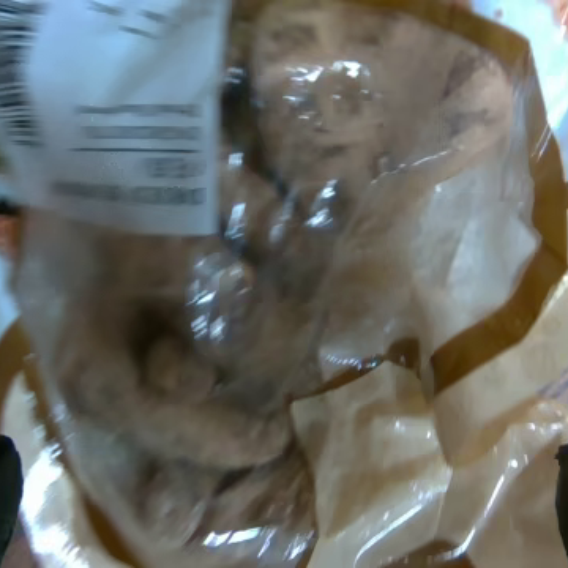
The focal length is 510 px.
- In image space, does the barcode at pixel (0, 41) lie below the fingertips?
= no
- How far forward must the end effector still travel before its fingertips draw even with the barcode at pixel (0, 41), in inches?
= 0.6
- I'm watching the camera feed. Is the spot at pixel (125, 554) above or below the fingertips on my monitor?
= below
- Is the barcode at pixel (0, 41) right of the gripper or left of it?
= left
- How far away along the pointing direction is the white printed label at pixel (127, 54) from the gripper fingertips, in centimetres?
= 0.6
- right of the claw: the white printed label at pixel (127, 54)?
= no
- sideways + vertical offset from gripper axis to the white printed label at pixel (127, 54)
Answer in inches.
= left: 0.8, up: 2.7
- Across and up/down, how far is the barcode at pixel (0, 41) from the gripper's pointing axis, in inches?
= left: 1.7, up: 2.8
